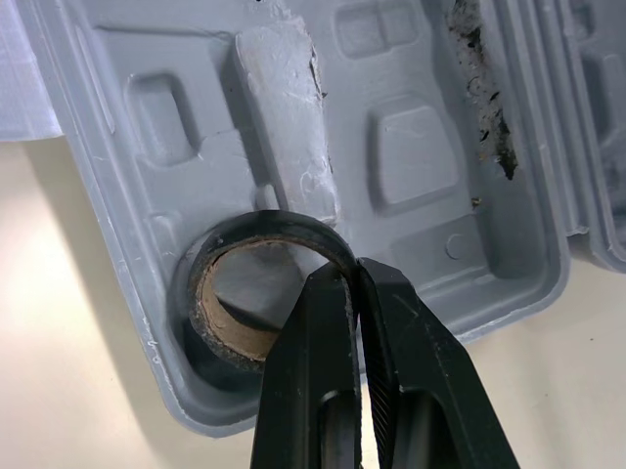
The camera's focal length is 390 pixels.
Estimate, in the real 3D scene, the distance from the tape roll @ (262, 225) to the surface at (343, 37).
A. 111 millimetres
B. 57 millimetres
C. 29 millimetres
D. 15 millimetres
B
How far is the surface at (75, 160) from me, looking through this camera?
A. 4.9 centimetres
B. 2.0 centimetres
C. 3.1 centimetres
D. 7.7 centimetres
D
